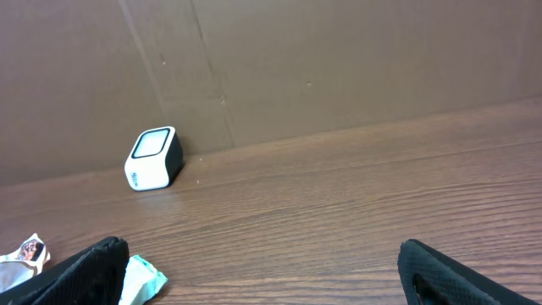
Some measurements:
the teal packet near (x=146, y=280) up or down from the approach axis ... down
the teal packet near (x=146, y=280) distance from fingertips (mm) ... 272
